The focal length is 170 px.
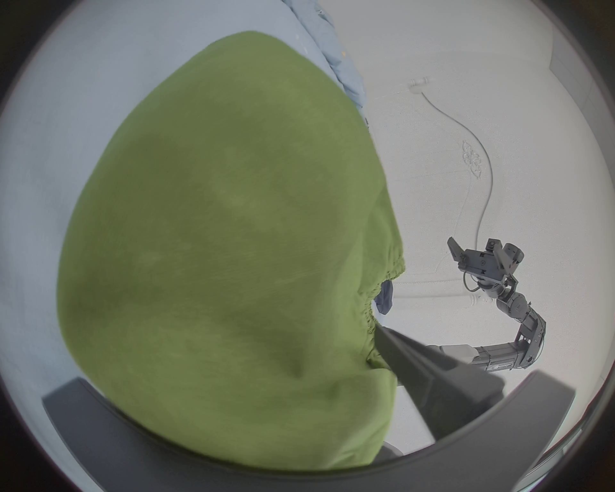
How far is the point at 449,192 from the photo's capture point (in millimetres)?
647

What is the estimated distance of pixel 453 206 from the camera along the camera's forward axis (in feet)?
2.091

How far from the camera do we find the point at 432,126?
68.3 cm

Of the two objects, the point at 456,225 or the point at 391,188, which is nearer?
the point at 456,225

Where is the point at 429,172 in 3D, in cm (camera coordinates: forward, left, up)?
(70.2, -63.7, 38.6)

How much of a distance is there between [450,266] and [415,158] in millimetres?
593

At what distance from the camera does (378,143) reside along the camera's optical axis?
85.8cm

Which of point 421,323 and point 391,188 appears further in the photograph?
point 391,188

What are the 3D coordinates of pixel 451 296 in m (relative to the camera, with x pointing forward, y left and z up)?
(0.609, -0.674, -0.236)

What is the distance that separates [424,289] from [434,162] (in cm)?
65.6

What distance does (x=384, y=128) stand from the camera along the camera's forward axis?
837 millimetres

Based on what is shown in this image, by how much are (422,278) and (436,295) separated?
0.109 m

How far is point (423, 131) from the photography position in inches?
28.07

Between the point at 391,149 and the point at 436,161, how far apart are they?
26.2 centimetres

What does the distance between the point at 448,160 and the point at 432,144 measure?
128 mm

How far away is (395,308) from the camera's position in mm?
743

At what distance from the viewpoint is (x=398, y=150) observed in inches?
31.17

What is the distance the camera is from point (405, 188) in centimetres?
77.3

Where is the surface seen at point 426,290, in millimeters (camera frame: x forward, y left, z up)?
(681, -570, -209)

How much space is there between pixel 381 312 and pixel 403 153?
0.840m
